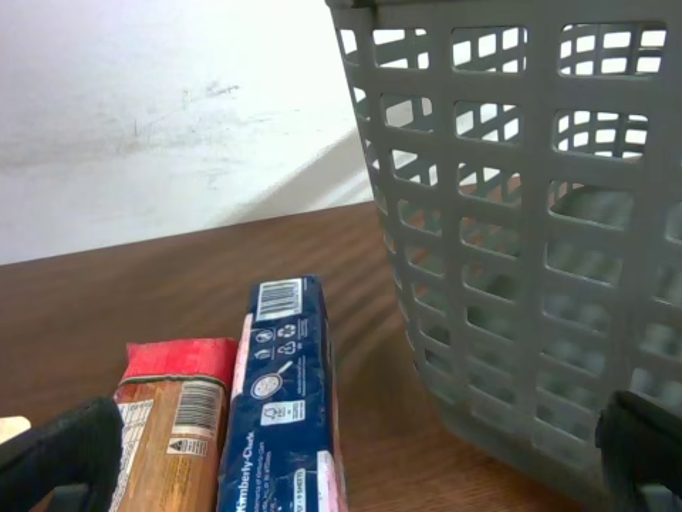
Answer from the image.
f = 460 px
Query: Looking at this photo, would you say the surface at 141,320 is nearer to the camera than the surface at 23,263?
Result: Yes
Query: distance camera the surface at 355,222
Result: 584 millimeters
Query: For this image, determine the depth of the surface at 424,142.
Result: 169 millimeters
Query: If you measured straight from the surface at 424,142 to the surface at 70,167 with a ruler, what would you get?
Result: 518 millimeters
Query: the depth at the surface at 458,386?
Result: 255 millimeters
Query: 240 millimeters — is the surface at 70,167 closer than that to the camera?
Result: No
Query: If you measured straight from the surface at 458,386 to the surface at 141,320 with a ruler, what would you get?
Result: 326 millimeters
